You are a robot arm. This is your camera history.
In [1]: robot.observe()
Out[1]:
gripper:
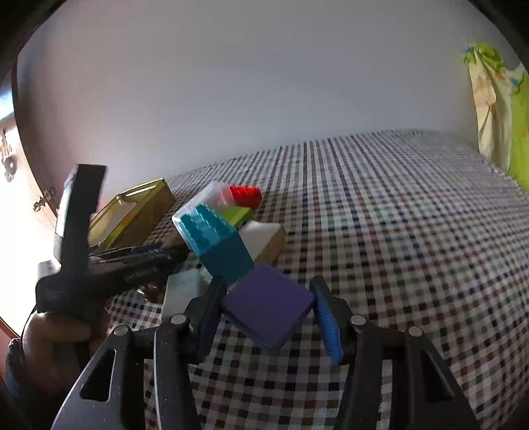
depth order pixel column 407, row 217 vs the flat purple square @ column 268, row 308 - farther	Pixel column 407, row 217
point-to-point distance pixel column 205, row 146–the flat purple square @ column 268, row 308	18.4 in
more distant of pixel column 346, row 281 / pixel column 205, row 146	Pixel column 205, row 146
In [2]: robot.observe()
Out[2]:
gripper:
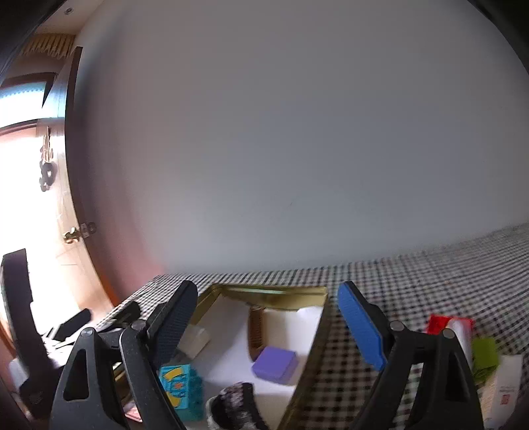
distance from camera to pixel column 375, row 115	12.2 in
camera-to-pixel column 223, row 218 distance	19.2 in
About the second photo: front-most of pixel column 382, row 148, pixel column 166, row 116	Pixel column 382, row 148
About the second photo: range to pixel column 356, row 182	14.4 in
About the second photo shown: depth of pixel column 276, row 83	13.4 in
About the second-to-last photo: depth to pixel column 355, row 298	5.9 in
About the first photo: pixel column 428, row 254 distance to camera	5.9 in
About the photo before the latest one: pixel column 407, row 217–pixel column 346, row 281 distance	4.7 in
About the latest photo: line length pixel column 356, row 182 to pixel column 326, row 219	3.9 in
